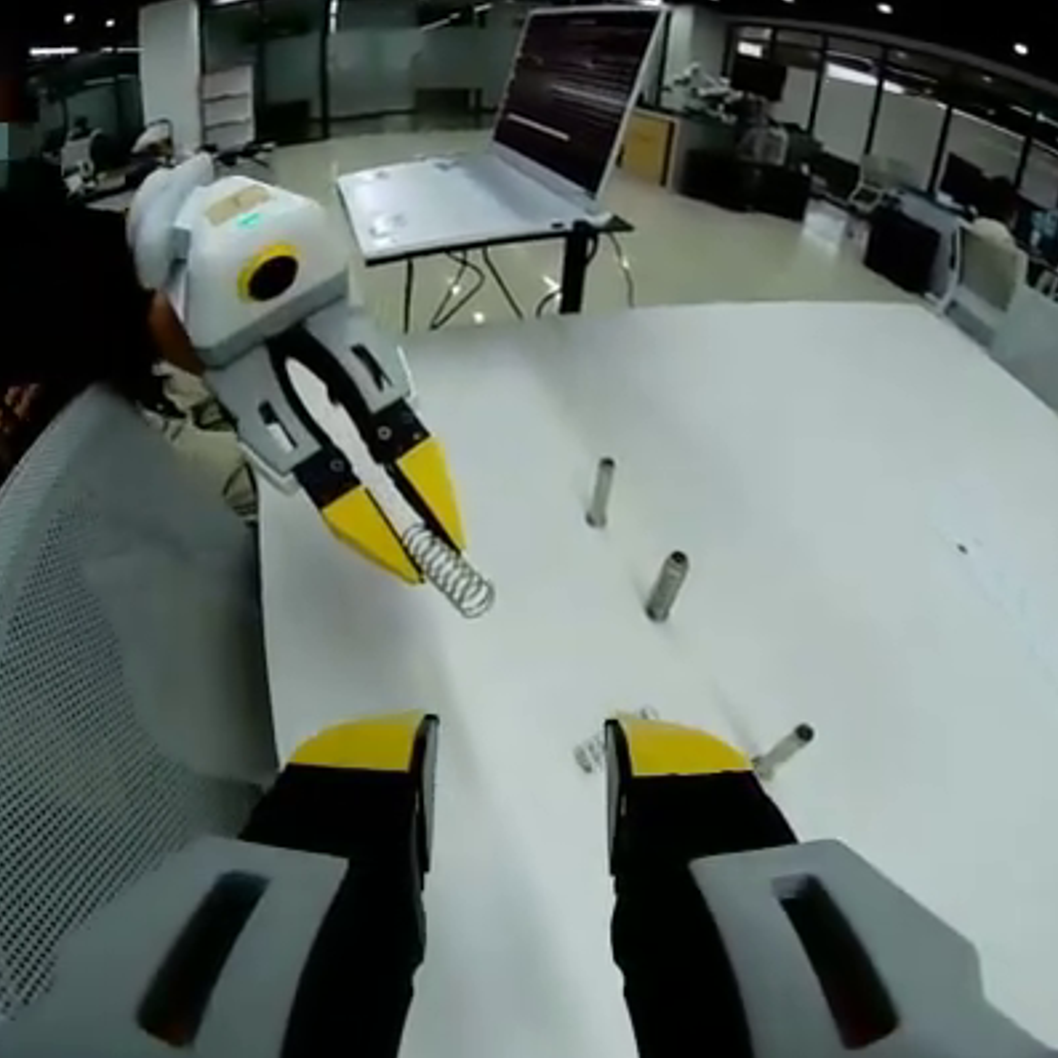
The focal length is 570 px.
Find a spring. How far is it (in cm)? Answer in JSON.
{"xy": [438, 558], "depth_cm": 22.3}
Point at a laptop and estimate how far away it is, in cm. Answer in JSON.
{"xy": [536, 177], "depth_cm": 62.8}
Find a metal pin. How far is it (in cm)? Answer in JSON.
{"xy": [675, 571], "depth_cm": 32.3}
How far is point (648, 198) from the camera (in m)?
4.34
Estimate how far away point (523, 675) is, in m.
0.32
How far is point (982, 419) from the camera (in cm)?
59.5
